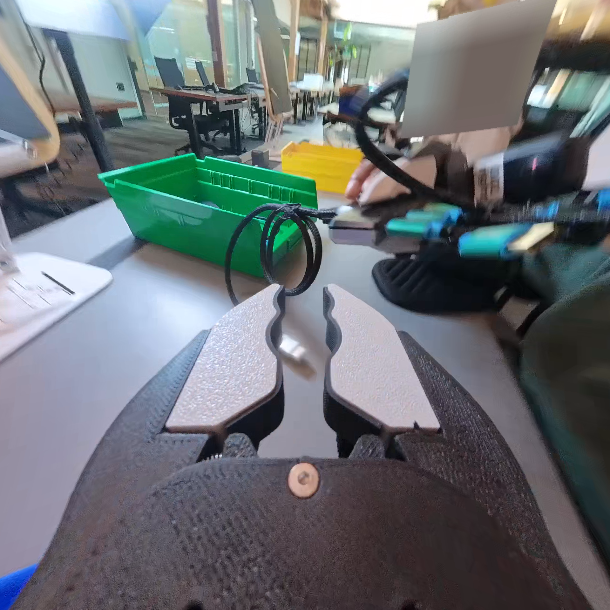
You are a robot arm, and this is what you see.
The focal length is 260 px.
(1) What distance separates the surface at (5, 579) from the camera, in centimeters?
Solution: ~9.1 cm
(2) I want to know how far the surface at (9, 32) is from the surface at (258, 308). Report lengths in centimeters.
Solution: ~586.1 cm
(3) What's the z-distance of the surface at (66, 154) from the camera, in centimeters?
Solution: ~151.6 cm
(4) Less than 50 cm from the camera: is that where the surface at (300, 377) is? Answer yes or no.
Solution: Yes
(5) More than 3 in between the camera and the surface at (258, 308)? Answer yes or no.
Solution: Yes
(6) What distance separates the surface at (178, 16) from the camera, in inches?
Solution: ~167.2 in
